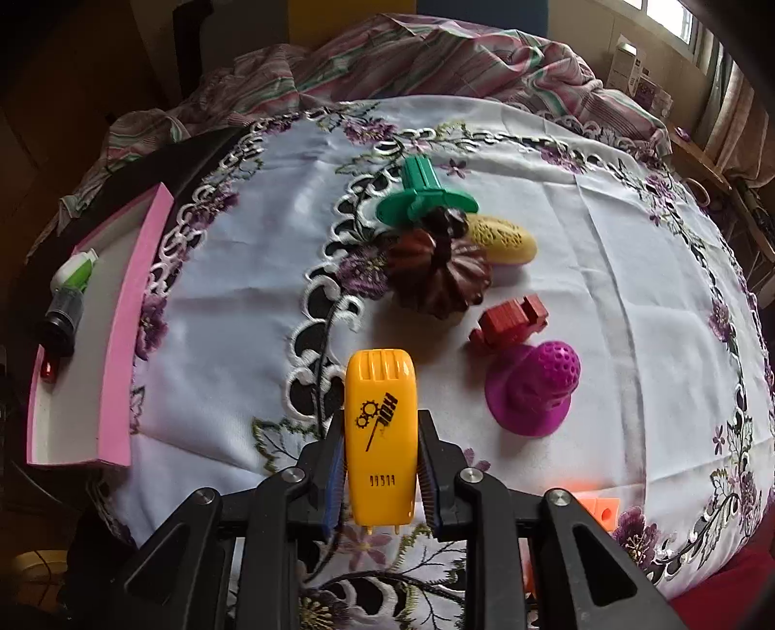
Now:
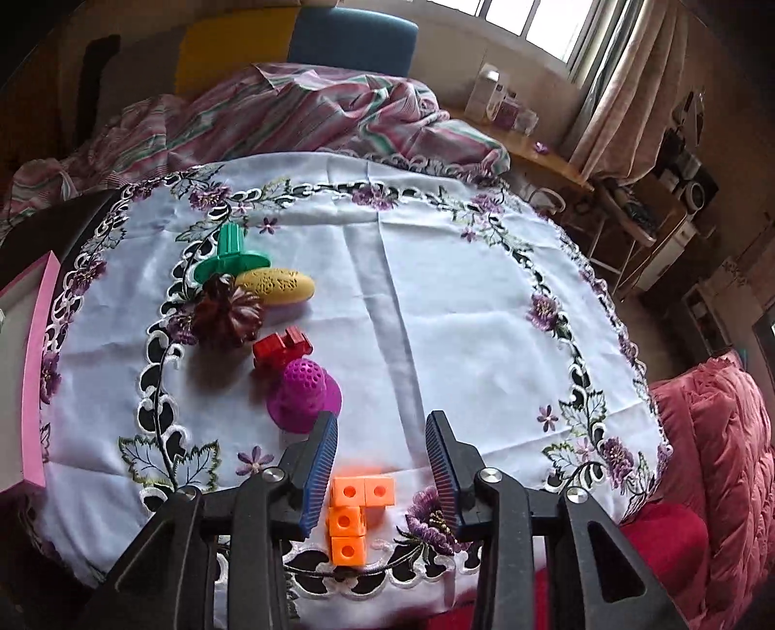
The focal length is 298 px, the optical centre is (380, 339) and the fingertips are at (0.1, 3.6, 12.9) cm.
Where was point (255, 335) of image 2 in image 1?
[481, 298]
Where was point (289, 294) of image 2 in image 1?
[513, 252]
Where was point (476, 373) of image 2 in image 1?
[679, 381]
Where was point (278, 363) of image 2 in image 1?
[508, 340]
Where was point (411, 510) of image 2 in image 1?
[615, 533]
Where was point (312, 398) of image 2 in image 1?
[564, 394]
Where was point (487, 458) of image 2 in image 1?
[678, 478]
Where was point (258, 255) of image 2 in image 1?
[464, 196]
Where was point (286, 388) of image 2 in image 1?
[531, 377]
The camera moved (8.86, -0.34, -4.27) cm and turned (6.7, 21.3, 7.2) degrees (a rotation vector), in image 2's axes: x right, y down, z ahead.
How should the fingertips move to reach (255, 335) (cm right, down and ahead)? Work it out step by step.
In image 1: (481, 298)
Lens distortion: too large to triangulate
Estimated depth ≈ 21.6 cm
Right of the camera ≈ -9.6 cm
Down from the camera ≈ -0.3 cm
From the fingertips = (right, down, depth) − fingertips = (-9.6, -0.3, 21.6) − (0.1, 3.6, 12.9) = (-9.7, -3.9, 8.7) cm
Between the fingers? no
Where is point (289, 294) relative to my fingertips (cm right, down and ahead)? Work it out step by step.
In image 1: (513, 252)
Lens distortion: too large to triangulate
Estimated depth ≈ 24.7 cm
Right of the camera ≈ -7.8 cm
Down from the camera ≈ -3.9 cm
From the fingertips = (right, down, depth) − fingertips = (-7.8, -3.9, 24.7) − (0.1, 3.6, 12.9) = (-7.9, -7.5, 11.8) cm
Between the fingers? no
